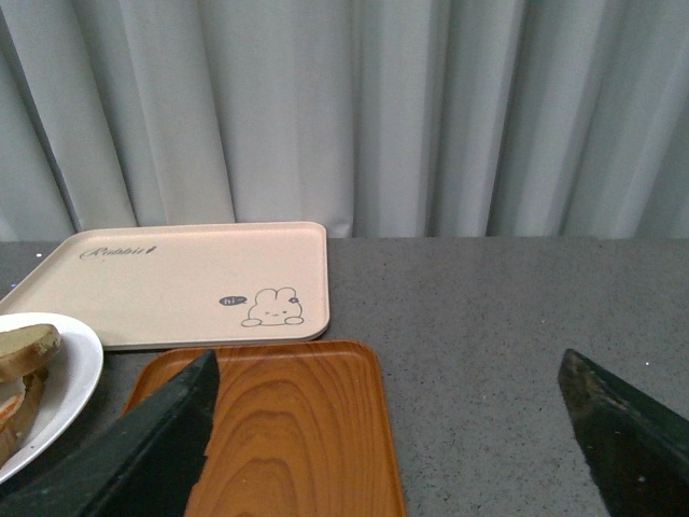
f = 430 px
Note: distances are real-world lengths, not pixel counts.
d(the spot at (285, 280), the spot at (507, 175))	14.8 inches
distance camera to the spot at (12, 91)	21.3 inches
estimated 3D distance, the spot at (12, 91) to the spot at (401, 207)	21.1 inches
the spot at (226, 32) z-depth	20.5 inches
